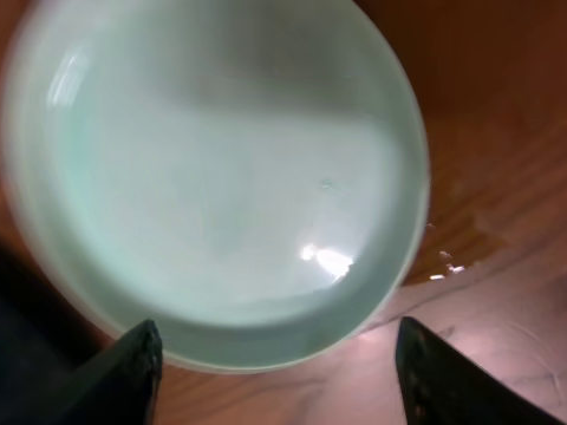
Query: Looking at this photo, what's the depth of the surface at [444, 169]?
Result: 17.1 cm
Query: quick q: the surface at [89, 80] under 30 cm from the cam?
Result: Yep
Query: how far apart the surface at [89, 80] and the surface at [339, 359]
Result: 19.0 cm
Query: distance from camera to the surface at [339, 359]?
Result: 20.4 cm
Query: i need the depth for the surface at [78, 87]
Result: 18.2 cm
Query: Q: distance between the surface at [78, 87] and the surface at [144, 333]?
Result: 14.9 cm
